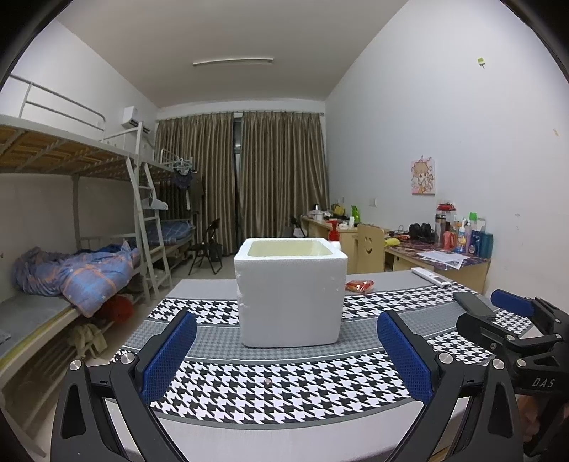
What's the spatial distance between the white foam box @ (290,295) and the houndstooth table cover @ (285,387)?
13.8 cm
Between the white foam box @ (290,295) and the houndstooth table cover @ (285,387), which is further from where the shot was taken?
The white foam box
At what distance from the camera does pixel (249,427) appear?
18.4 cm
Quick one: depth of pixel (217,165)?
363.3 cm
